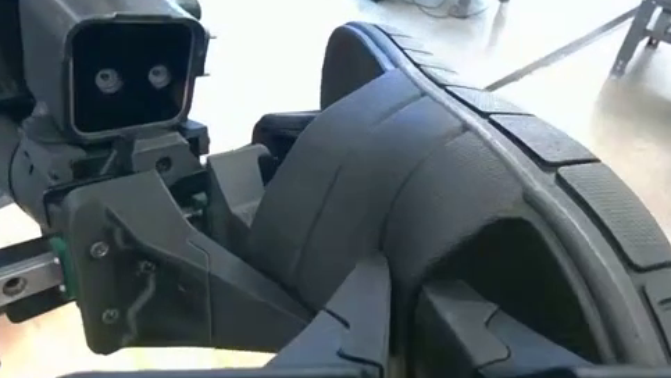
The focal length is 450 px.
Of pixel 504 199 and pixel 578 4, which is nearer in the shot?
pixel 504 199

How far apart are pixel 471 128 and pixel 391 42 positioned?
2.74 inches

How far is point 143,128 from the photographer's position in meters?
0.174

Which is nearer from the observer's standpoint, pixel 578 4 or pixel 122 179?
pixel 122 179

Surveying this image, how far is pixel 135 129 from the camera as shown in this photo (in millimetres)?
172

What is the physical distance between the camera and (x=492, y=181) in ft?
0.305

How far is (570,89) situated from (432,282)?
9.139ft

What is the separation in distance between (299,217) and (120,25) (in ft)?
0.295

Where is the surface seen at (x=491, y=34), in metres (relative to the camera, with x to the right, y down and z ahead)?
(1.003, -0.998, 2.887)

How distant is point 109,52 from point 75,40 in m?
0.011

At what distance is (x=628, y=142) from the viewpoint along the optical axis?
2.135 metres

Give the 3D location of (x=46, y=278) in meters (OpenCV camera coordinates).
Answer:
(-0.091, 0.028, 0.148)

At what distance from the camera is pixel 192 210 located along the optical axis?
0.174 m

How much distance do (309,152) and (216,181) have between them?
54mm

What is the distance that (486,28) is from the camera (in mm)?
2954

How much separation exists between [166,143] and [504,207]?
0.424 ft

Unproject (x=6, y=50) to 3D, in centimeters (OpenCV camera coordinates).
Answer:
(-13.0, -5.5, 18.8)

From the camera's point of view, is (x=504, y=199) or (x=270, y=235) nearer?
(x=504, y=199)

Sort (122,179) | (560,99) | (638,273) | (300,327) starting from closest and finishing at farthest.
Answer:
(638,273) < (300,327) < (122,179) < (560,99)

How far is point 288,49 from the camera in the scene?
2748 millimetres

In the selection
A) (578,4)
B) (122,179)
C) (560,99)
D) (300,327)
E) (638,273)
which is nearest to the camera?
(638,273)

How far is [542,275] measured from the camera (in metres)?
0.086

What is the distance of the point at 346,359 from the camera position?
6.1 centimetres
